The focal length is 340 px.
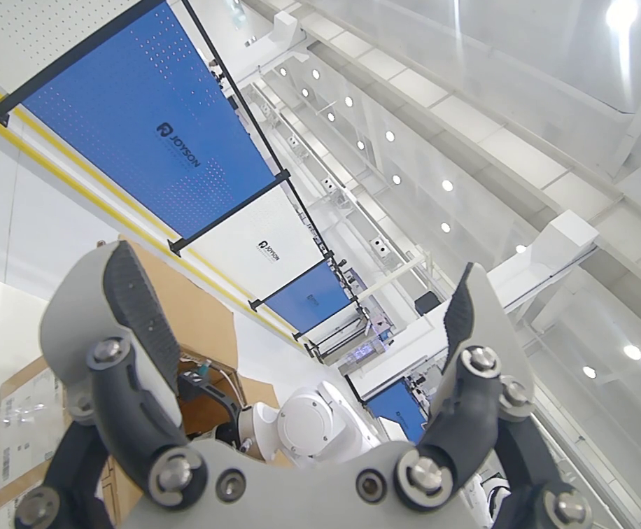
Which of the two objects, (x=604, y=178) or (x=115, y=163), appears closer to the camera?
(x=115, y=163)

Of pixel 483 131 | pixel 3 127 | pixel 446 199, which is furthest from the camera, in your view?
pixel 446 199

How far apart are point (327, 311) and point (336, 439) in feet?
14.205

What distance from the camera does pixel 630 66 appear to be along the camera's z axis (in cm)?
304.5

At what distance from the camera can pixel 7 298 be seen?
0.431 meters

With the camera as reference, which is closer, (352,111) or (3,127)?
(3,127)

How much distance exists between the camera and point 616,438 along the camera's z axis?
19.191 feet

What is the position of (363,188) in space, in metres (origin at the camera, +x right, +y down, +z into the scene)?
(0.971, -1.705, 7.528)

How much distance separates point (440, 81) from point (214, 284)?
4.824 metres

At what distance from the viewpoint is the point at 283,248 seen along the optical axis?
3445mm

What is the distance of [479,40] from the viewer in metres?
4.339

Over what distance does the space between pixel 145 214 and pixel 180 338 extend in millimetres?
2345

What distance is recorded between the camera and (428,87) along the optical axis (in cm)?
539.6

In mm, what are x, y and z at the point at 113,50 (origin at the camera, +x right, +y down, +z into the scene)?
(-1101, -1137, 1615)

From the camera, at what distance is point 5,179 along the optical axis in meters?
1.377

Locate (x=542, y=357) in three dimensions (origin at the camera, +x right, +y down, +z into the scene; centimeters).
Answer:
(431.2, 181.1, 665.6)

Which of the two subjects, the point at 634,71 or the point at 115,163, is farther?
the point at 634,71

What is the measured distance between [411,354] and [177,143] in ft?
15.661

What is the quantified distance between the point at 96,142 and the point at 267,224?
1534mm

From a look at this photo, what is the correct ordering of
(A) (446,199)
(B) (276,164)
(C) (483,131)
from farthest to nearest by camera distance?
(A) (446,199)
(C) (483,131)
(B) (276,164)

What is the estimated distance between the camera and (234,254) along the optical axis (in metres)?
3.205

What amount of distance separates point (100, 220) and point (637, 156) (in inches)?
202.18

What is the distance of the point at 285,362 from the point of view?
13.218 feet
